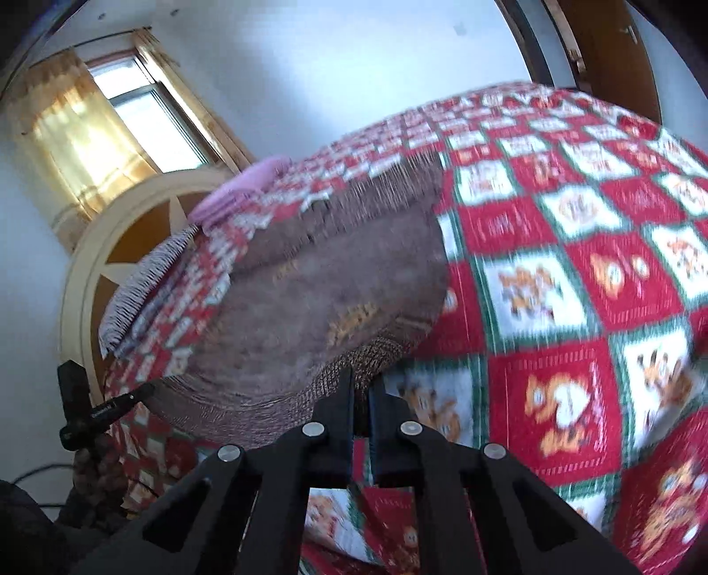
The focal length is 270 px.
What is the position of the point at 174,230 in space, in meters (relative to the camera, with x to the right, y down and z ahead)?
(-1.025, -0.414, 1.238)

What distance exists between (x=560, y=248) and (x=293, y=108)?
2388 mm

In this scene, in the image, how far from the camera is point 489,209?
0.266 metres

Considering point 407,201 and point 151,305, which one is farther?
point 151,305

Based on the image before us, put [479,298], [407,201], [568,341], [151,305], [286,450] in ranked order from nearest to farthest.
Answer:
[286,450]
[568,341]
[479,298]
[407,201]
[151,305]

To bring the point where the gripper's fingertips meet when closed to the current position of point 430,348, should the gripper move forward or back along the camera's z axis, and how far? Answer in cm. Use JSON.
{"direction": "forward", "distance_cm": 6.9}

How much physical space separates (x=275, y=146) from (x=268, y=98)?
47.4cm

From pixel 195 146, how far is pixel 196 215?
0.855 metres

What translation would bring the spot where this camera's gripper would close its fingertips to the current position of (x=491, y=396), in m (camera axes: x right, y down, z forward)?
(0.088, 0.024, 0.025)

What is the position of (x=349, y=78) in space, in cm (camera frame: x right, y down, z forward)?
(-4.9, -178.4, 159.8)

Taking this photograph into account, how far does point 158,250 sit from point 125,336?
383 millimetres

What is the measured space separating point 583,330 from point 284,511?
20.0 cm

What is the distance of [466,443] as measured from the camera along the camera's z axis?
14.4 centimetres

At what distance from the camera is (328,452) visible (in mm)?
71

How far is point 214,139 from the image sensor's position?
1493 millimetres

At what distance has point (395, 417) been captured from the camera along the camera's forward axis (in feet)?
0.284

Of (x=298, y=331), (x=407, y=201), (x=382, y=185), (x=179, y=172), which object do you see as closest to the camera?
(x=298, y=331)

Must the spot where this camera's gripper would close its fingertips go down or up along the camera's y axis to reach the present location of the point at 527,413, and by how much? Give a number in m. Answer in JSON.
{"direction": "down", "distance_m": 0.033}

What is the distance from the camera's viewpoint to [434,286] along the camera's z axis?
0.228 metres

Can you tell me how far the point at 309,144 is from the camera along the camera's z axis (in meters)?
2.047

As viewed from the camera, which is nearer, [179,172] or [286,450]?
[286,450]

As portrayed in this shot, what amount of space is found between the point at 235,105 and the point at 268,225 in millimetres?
2099

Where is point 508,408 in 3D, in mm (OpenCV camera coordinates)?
(97, 67, 144)

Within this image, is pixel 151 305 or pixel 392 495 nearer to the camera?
pixel 392 495

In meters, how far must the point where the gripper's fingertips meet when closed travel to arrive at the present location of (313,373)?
0.113

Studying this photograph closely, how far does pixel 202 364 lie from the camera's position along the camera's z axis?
0.356 metres

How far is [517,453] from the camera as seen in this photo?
12.4cm
